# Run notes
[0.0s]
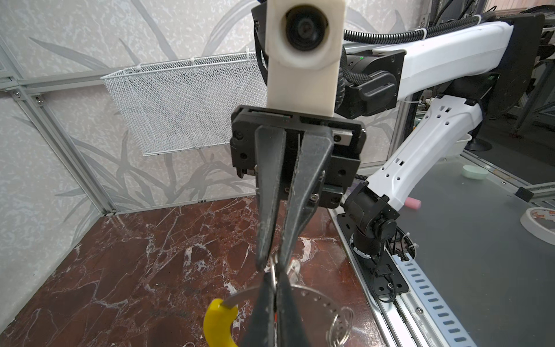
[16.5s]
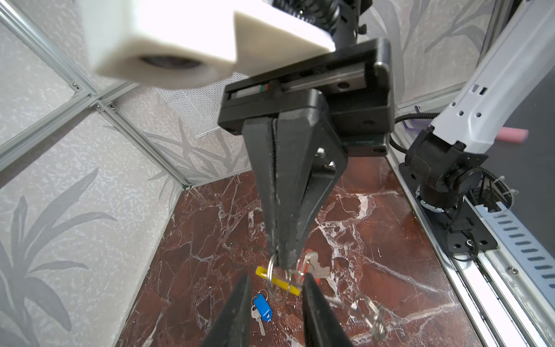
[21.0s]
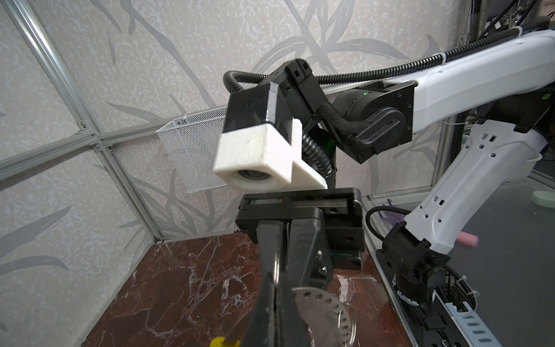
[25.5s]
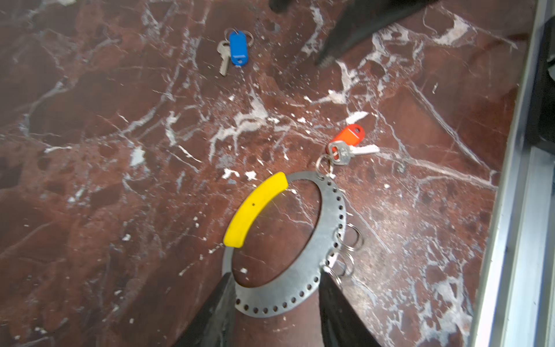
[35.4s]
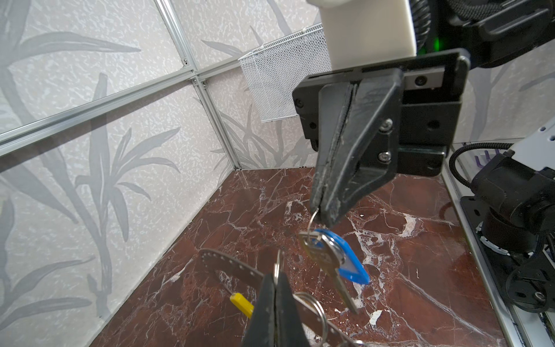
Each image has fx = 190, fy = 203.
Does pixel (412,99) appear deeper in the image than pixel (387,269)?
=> no
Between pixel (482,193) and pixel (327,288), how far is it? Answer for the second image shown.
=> approximately 33.1 cm
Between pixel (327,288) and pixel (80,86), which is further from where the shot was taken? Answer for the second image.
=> pixel (80,86)
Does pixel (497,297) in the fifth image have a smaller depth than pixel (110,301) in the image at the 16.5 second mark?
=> yes
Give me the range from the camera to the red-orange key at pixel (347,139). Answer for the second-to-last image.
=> approximately 20.8 cm
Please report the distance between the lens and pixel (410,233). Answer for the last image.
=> approximately 39.7 cm
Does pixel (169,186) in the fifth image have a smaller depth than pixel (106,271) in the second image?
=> no
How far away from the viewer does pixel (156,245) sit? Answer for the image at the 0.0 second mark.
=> approximately 50.9 cm
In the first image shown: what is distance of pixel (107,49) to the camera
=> approximately 47.1 cm
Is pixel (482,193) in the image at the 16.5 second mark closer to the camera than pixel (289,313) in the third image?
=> no
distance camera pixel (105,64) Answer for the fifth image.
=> approximately 49.4 cm
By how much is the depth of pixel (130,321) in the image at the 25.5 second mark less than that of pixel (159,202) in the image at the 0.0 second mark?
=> 55.1 cm
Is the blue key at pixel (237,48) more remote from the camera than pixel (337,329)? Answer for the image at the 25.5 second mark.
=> yes
